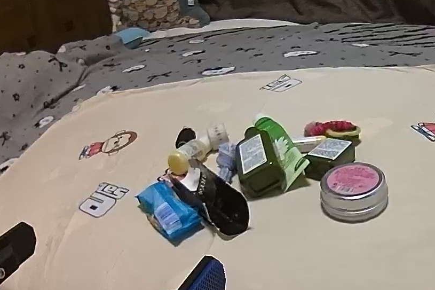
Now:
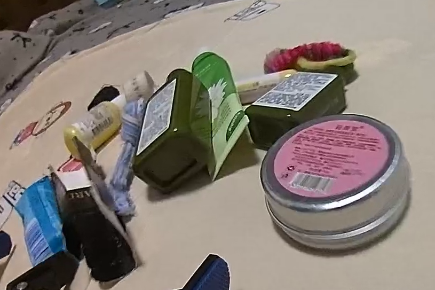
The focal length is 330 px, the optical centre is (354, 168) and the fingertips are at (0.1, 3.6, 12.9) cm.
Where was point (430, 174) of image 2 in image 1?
[397, 192]
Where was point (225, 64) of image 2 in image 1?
[280, 127]
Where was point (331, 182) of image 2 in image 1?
[354, 189]
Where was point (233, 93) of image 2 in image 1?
[294, 147]
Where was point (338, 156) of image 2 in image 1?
[356, 180]
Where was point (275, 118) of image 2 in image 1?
[319, 162]
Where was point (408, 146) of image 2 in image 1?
[387, 178]
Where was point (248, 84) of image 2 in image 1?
[299, 142]
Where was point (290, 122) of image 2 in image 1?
[329, 164]
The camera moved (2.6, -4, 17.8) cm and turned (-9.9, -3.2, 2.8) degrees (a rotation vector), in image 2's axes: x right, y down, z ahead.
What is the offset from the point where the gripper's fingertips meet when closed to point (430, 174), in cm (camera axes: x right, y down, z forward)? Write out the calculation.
In image 1: (397, 192)
Lens distortion: small
Corrected for the turn = (397, 192) rotated by (9.9, 3.2, -2.8) degrees = (416, 132)
Disparity in y = 132 - 174 = -42 px
Pixels from centre = 132 - 168 = -36 px
Depth = (focal length * move down - pixels from centre * move ahead) / disparity = (330 * (-4) - (-36) * 17.8) / (-42) = (-1320 - (-640.8)) / (-42) = -679.2 / (-42) = 16.2 cm
Right of the camera = (x - centre x) * depth / focal length = (430 - 354) * 16.2 / 330 = 3.7 cm
Down from the camera = (y - centre y) * depth / focal length = (174 - 168) * 16.2 / 330 = 0.3 cm
Offset = (right, down, depth) - fingertips = (3.7, 0.3, 16.2) - (0.1, 3.6, 12.9) = (3.6, -3.3, 3.3) cm
Between the fingers? no
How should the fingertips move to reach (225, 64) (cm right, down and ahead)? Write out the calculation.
In image 1: (280, 127)
Lens distortion: too large to triangulate
Depth: about 24.5 cm
Right of the camera: about -10.6 cm
Down from the camera: about -8.5 cm
Offset = (right, down, depth) - fingertips = (-10.6, -8.5, 24.5) - (0.1, 3.6, 12.9) = (-10.7, -12.1, 11.6) cm
Between the fingers? no
